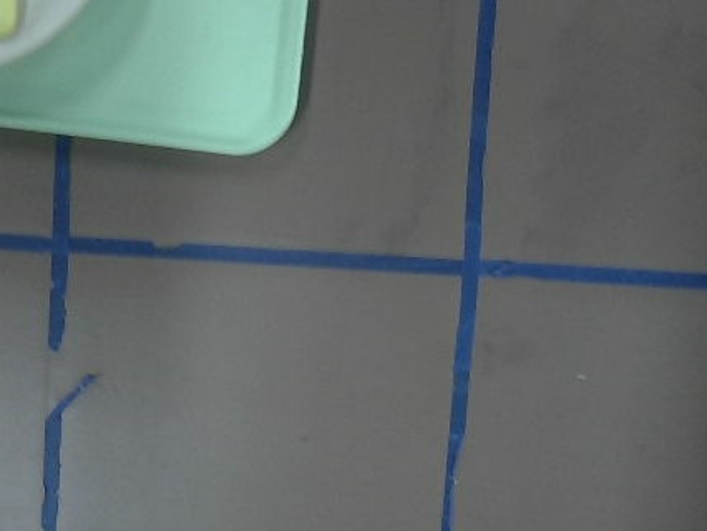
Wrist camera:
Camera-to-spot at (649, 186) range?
47.0 centimeters
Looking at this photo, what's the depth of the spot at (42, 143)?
44.4 centimeters
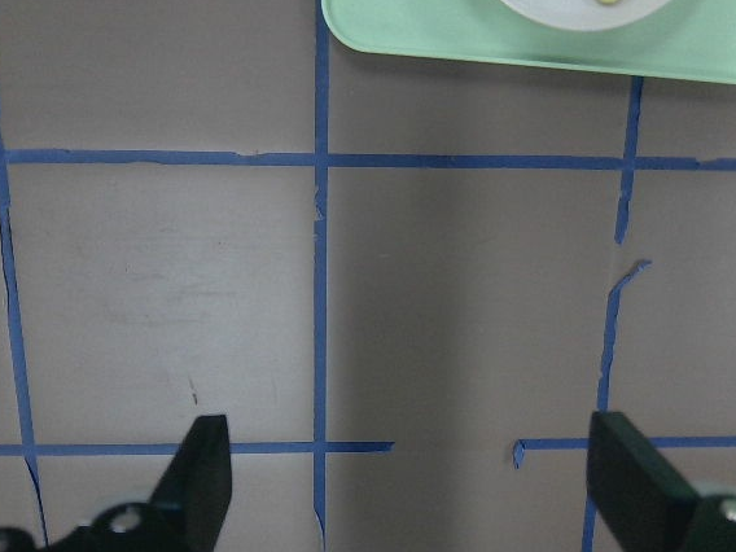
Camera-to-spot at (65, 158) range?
44.8 centimeters
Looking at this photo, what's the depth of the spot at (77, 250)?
46.2 centimeters
